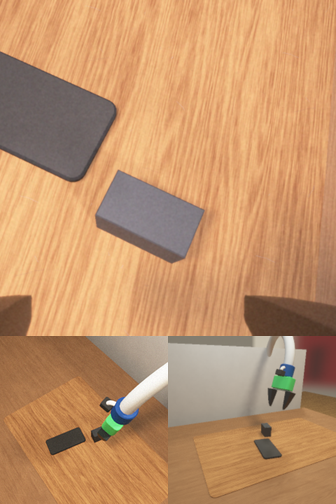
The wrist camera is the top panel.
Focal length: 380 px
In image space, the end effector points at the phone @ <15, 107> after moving up.
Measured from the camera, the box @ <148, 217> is 236 millimetres away.
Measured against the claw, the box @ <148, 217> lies right.
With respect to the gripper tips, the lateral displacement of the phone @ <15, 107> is 87 millimetres to the left.
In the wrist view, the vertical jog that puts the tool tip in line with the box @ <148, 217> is 22 millimetres up.
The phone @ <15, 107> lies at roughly 301 millimetres from the camera.
